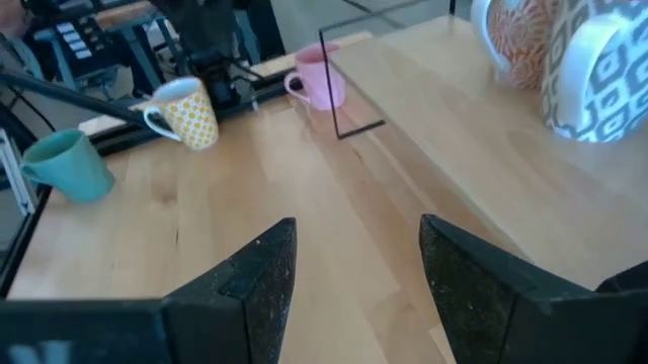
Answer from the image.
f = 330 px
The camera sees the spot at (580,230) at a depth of 20 cm.
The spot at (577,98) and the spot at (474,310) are 23 cm apart.
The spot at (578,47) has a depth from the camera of 21 cm.
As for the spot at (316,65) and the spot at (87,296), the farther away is the spot at (316,65).
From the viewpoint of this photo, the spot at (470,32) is 42 cm away.
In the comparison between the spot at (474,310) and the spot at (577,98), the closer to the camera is the spot at (474,310).
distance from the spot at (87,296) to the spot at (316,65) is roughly 47 cm
